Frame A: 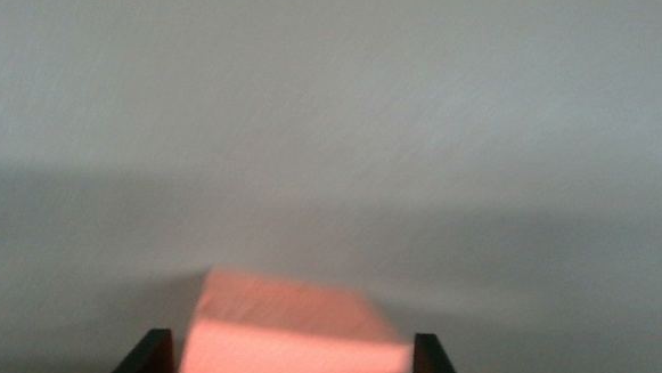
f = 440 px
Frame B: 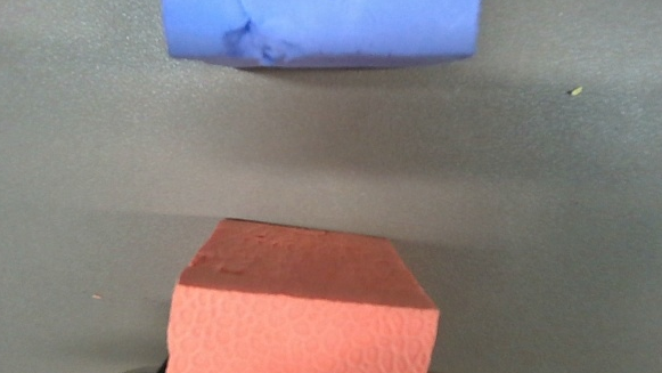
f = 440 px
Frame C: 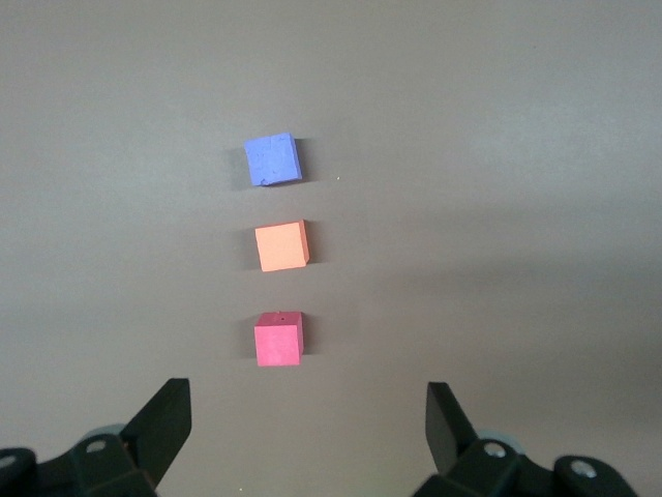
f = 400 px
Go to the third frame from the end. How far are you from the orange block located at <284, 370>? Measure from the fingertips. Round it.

4cm

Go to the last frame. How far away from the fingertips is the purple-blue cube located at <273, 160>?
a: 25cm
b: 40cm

b

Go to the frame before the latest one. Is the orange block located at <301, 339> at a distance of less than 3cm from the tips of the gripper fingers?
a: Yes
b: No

b

